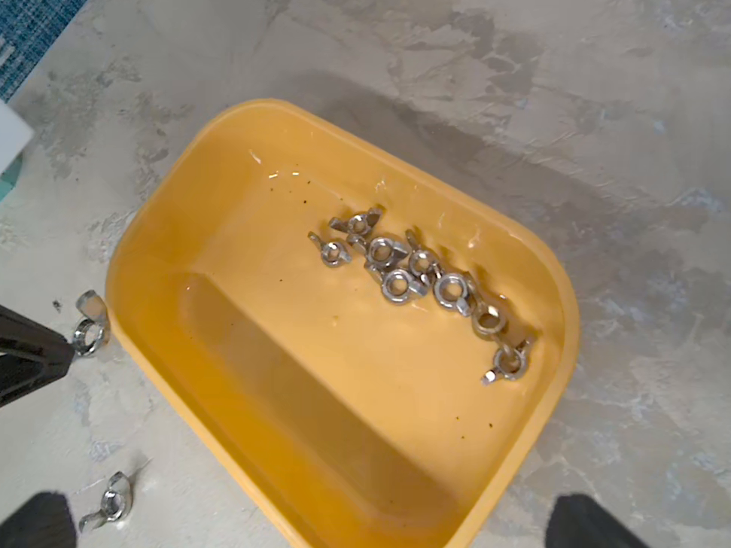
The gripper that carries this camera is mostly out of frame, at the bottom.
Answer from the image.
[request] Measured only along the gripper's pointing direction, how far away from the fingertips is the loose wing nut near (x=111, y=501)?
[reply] Roughly 16.1 cm.
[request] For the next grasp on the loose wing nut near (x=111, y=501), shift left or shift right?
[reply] Going by the photo, left.
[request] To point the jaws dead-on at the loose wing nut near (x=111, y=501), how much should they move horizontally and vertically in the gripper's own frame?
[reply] Go 12.9 cm left and 20.4 cm down.
